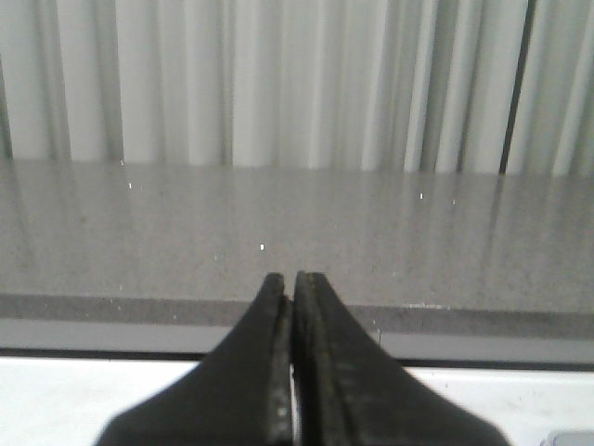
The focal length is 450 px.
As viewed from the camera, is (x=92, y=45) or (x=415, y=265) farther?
(x=92, y=45)

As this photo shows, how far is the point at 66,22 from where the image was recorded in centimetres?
106.7

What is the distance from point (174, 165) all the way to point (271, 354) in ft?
3.713

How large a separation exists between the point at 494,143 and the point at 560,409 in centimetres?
74.9

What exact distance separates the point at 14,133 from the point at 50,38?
0.251 m

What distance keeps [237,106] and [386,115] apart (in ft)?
1.224

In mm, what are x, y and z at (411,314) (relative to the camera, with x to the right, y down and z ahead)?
(138, 136, 554)

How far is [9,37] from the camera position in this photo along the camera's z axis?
1.072 metres

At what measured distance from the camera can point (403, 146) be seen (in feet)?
3.818

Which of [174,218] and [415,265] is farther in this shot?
[174,218]

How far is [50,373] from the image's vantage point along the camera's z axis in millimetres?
561

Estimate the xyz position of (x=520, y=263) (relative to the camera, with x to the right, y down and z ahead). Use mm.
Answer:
(324, 89, 668)

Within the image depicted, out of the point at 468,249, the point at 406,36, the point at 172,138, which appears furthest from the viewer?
the point at 172,138

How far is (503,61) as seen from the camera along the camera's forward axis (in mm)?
1078

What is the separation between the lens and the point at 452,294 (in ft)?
1.904

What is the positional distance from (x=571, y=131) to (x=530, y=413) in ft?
2.741

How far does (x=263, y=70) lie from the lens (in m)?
1.102

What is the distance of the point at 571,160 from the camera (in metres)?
1.156

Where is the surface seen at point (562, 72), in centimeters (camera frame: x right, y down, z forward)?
(63.3, -31.1, 109.5)

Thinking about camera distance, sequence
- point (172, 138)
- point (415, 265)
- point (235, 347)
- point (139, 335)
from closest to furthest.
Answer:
point (235, 347) < point (139, 335) < point (415, 265) < point (172, 138)

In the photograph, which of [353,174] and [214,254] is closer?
[214,254]

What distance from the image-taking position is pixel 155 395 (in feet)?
0.209

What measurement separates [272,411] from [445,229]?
766mm
